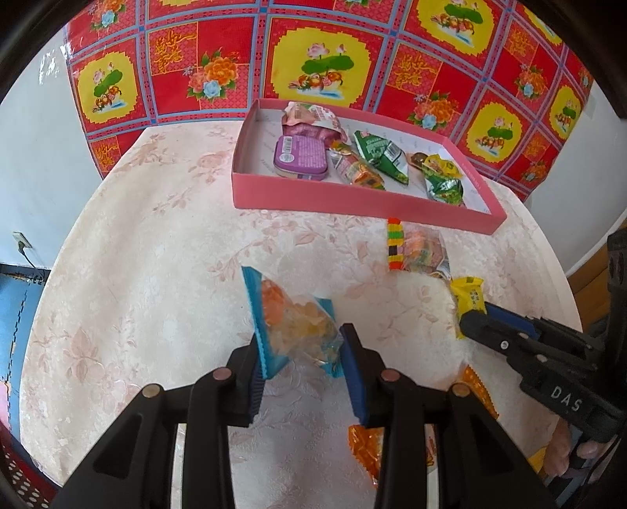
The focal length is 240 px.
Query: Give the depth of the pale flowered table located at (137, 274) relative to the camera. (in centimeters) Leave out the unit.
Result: 13.2
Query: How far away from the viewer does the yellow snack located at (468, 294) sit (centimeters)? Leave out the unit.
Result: 14.2
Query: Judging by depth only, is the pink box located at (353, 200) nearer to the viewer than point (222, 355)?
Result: no
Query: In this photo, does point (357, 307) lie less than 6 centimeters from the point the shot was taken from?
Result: no
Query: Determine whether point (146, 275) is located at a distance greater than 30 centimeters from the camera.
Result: no
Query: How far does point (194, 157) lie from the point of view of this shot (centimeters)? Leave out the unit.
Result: 20.5
